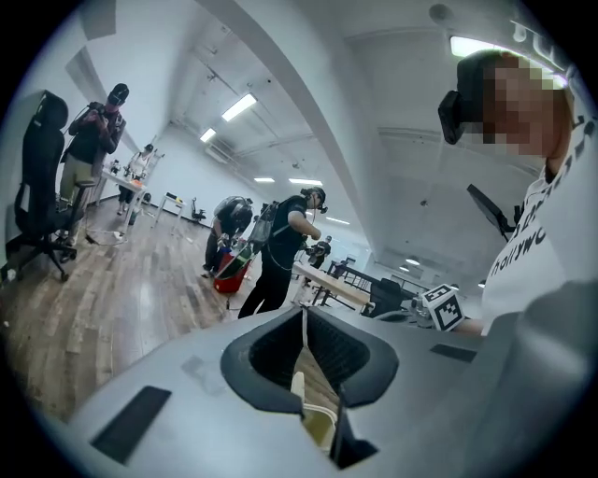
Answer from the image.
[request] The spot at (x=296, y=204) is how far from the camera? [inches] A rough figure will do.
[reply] Depth: 43 in.
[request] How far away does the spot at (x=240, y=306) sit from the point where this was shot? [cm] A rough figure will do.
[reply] 158 cm or so.
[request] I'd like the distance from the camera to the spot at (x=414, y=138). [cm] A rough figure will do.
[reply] 171 cm or so.
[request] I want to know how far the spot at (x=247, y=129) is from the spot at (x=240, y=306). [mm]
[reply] Around 4425 mm, point to point.
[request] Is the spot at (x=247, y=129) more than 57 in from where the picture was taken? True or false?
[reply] True
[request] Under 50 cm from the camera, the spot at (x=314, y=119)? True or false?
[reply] False
